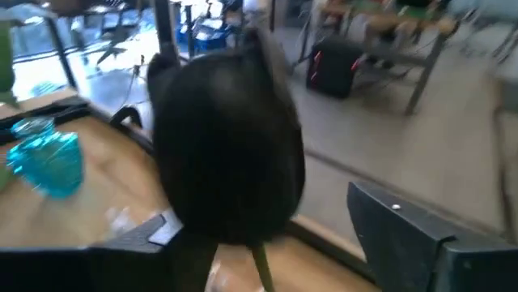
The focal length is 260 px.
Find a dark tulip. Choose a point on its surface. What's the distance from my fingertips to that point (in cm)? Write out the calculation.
Where the fingertips would meet: at (290, 192), depth ≈ 10.9 cm
Dark tulip: at (227, 139), depth ≈ 6.5 cm
Forward = object depth - fingertip depth = 6.5 - 10.9 = -4.4 cm
Right of the fingertips ≈ -2.0 cm
Down from the fingertips ≈ -2.0 cm
Distance = √(forward² + right² + down²) = √((-4.4)² + (-2.0)² + (-2.0)²) = 5.2 cm
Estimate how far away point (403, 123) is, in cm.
270.1
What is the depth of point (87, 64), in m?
3.062
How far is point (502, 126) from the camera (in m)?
2.821
